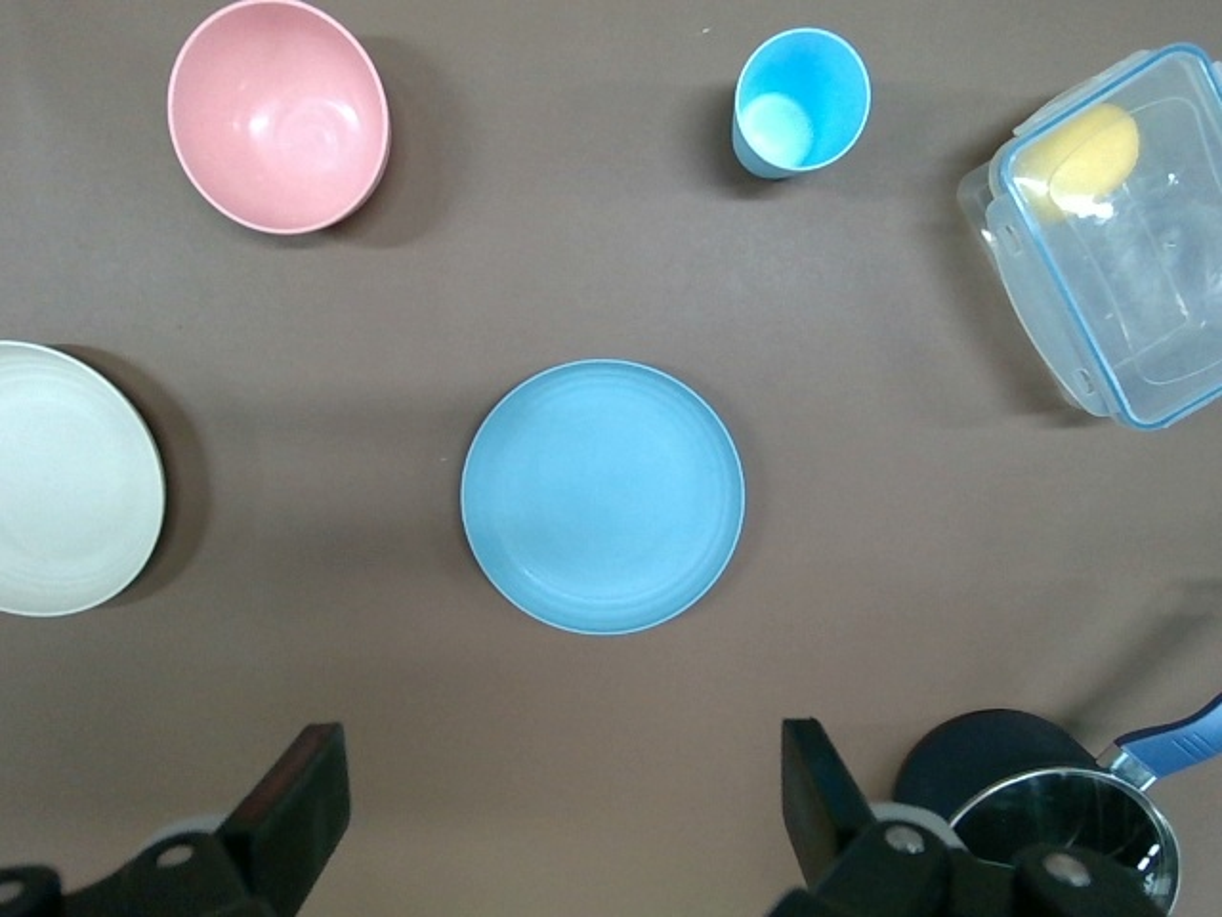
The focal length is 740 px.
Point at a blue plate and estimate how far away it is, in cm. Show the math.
Position in the image: (604, 501)
Endpoints: (463, 496), (743, 496)
Span in the image = 743 - 463 = 280 px
Real span ≈ 20.2 cm
Depth = focal length · real span / span in the image = 740 · 20.2 / 280 = 53.4 cm
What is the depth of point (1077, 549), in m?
0.547
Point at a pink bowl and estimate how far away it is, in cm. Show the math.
Position in the image: (277, 96)
Endpoints: (168, 117), (388, 117)
Span in the image = 388 - 168 = 220 px
Real span ≈ 13.3 cm
Depth = focal length · real span / span in the image = 740 · 13.3 / 220 = 44.7 cm
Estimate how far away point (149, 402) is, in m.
0.533
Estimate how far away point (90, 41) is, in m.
0.492
